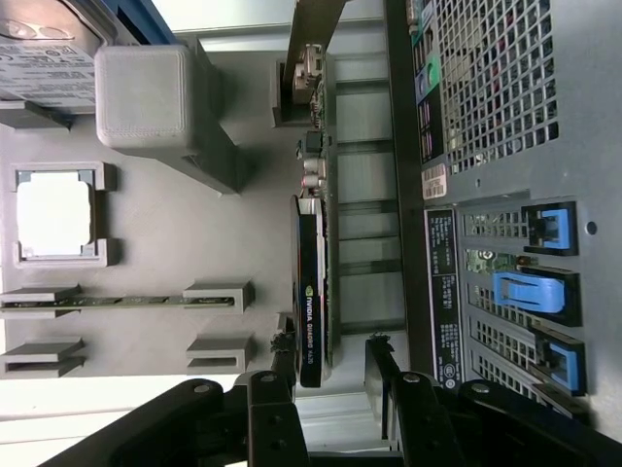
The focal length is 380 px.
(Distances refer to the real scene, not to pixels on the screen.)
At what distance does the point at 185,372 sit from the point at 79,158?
0.505ft

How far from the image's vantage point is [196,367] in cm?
22.8

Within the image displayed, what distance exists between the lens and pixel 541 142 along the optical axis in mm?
119

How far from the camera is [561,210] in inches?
4.26

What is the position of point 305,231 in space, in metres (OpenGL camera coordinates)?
(-0.002, 0.003, -0.173)

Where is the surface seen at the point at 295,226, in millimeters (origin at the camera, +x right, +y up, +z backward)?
(-6, 5, -174)

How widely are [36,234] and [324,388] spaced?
0.673 feet

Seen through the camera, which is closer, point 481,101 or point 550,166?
point 550,166

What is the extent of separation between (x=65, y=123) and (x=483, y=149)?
0.242 metres

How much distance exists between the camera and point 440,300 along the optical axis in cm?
23.9

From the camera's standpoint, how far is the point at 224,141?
18.5 cm

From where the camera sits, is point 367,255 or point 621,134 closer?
point 621,134

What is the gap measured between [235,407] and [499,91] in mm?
140

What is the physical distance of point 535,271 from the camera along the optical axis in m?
0.123

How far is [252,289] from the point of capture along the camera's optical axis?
24.8 centimetres

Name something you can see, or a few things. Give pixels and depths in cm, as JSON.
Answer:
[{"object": "gpu", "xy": [311, 281], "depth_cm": 17.3}]

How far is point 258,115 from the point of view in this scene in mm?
245

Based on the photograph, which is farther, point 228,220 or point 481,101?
point 228,220
